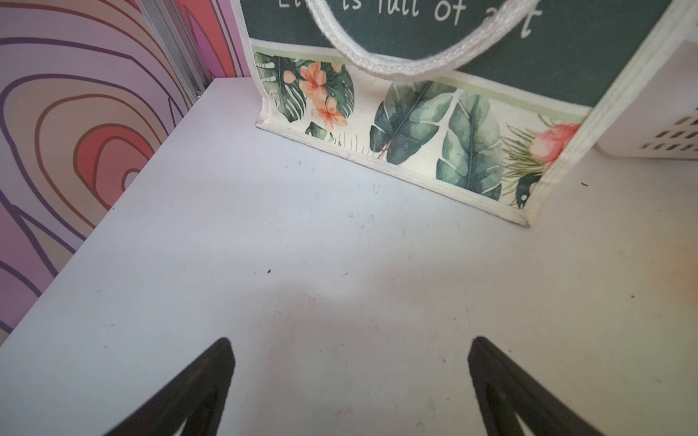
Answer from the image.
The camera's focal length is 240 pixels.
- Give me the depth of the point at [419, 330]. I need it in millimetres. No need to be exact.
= 154
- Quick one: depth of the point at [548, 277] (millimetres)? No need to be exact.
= 171
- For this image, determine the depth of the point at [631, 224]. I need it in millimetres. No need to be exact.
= 191
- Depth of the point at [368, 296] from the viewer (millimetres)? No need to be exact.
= 169
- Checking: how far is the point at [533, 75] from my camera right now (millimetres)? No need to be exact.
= 143
